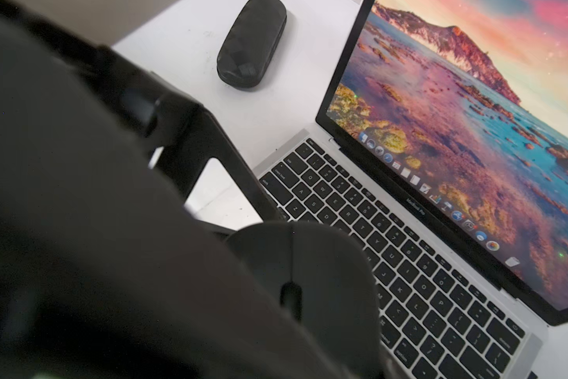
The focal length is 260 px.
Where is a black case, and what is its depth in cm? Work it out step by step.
Location: (245, 54)
Edges: (230, 30), (274, 51)
Span in pixels = √((274 - 230)² + (51 - 30)²) = 49 px
Actual span ≈ 6.5 cm
Depth = focal length × actual span / span in pixels = 260 × 6.5 / 49 = 34.5 cm
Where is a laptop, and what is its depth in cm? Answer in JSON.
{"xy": [472, 155], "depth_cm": 22.7}
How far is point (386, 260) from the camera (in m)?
0.263
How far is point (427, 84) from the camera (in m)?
0.228
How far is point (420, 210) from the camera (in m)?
0.281
